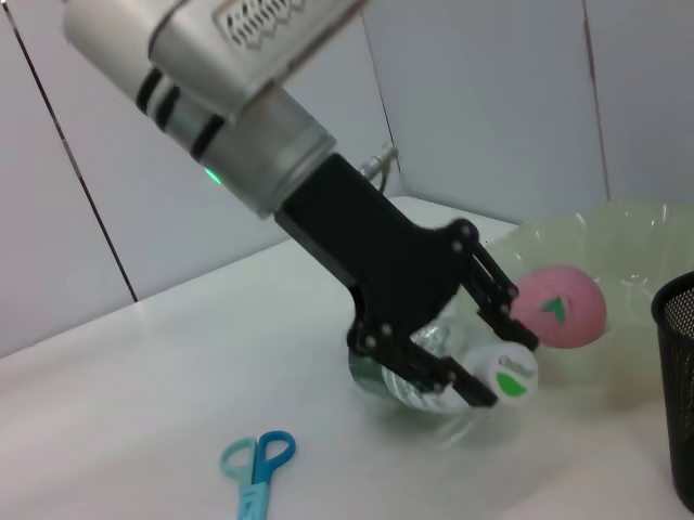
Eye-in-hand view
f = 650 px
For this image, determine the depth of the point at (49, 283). The point at (49, 283) sits about 785 millimetres away.
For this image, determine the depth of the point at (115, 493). The point at (115, 493) sits about 470 millimetres away.
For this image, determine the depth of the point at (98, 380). The point at (98, 380) sits about 649 millimetres away.
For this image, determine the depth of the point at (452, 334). The point at (452, 334) sits about 406 millimetres away.
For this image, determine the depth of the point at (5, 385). The point at (5, 385) sits about 695 millimetres away.
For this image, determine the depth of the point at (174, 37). The point at (174, 37) sits about 273 millimetres away.
